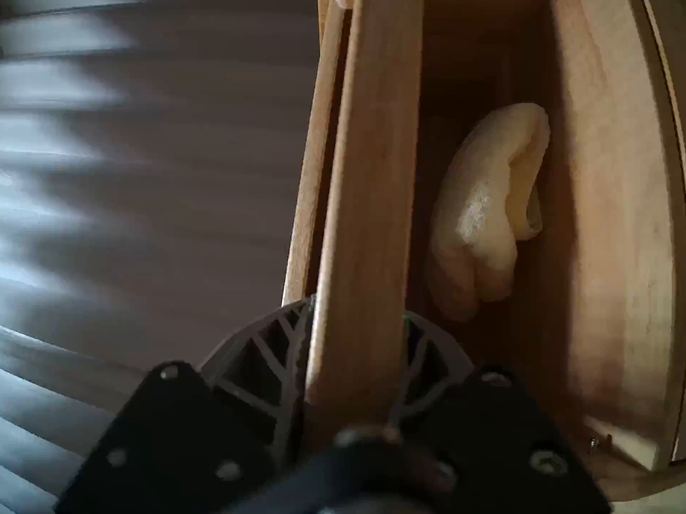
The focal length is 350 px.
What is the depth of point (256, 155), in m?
1.146
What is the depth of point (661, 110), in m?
0.181
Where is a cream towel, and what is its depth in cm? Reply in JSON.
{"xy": [484, 212], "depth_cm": 26.2}
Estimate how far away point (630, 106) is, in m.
0.204
